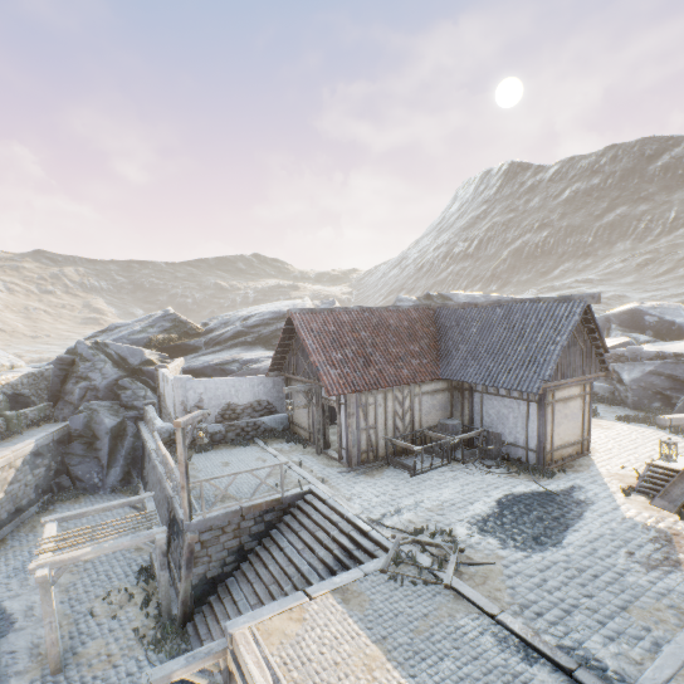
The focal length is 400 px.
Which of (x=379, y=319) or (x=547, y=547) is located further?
(x=379, y=319)

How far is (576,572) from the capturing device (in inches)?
338

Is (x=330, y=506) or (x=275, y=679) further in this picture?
(x=330, y=506)

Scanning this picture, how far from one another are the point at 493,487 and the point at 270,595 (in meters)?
7.60

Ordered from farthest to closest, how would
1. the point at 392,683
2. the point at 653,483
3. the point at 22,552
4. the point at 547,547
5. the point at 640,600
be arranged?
the point at 22,552
the point at 653,483
the point at 547,547
the point at 640,600
the point at 392,683

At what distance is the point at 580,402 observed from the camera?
15131 mm

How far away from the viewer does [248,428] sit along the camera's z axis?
18.8 m

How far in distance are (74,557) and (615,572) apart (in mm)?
13012

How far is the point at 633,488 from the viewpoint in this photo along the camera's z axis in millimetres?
12330

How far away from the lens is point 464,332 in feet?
57.5

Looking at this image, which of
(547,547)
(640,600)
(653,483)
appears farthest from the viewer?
(653,483)

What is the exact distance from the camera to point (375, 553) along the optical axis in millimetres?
9722

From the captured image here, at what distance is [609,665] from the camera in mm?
6275

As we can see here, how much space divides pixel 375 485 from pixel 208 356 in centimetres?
2088

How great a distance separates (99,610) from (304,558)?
7.22m

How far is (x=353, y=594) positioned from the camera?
8112 millimetres

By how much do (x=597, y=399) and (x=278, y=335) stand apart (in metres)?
22.5

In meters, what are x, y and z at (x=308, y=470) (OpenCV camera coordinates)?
(-1.26, 4.88, 14.78)

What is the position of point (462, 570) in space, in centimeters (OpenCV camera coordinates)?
(268, 514, 877)

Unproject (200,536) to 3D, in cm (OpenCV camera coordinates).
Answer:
(-418, 576, 1143)

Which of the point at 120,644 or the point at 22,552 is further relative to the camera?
the point at 22,552

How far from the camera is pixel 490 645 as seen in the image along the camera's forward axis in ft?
22.1

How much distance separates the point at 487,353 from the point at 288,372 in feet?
28.1
